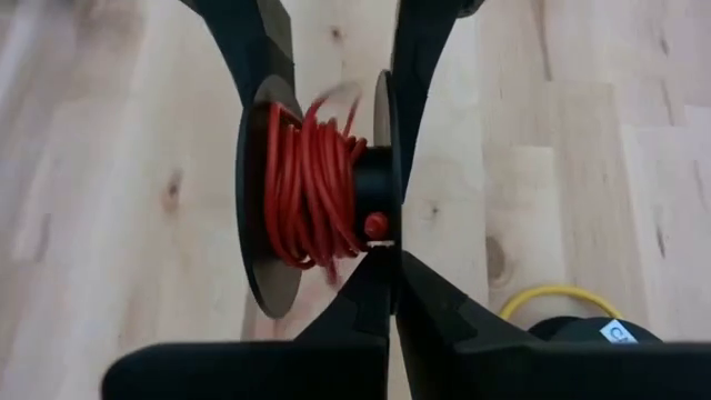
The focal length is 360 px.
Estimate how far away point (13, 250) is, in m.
0.199
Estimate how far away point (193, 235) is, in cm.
20.2
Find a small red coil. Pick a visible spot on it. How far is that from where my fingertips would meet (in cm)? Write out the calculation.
Where the fingertips would meet: pixel (392, 263), depth ≈ 10.9 cm
Small red coil: pixel (314, 151), depth ≈ 9.5 cm
Forward = object depth − fingertip depth = 9.5 − 10.9 = -1.4 cm
Right of the fingertips ≈ -2.2 cm
Down from the fingertips ≈ -3.2 cm
Total distance = √(forward² + right² + down²) = √((-1.4)² + (-2.2)² + (-3.2)²) = 4.1 cm
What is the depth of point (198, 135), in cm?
21.7
